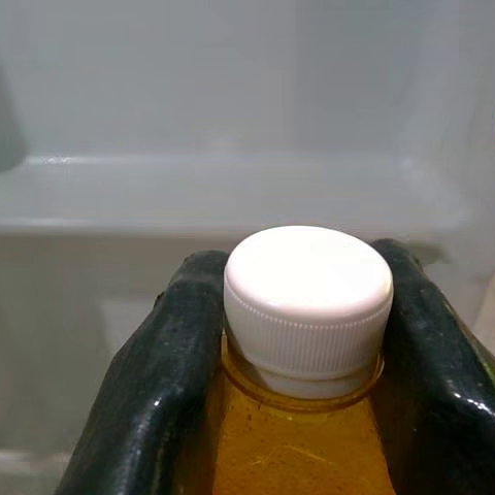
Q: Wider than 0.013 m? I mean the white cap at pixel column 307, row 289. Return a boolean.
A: true
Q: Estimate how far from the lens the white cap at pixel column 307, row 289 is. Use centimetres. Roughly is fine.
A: ~7 cm
